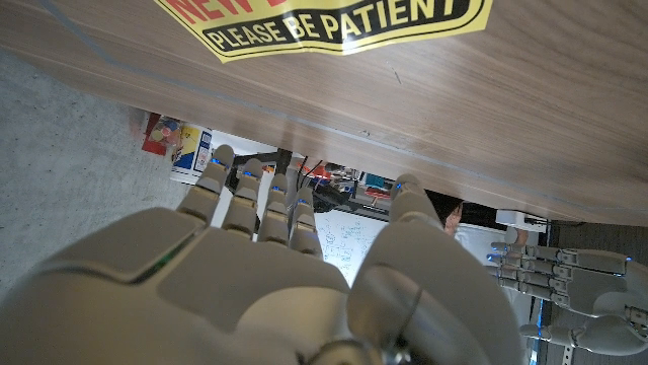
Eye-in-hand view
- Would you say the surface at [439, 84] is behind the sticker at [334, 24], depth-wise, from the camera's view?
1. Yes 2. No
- 1
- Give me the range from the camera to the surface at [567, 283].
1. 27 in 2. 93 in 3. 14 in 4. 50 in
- 3
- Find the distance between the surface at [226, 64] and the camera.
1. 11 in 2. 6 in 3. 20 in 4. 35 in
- 1
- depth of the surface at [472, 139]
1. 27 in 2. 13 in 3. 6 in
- 2
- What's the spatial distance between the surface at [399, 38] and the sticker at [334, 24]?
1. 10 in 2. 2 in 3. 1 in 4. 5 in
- 2
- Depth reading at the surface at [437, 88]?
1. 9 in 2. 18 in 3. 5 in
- 1
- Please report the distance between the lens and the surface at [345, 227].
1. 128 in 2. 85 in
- 2
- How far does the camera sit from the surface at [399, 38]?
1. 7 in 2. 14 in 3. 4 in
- 1
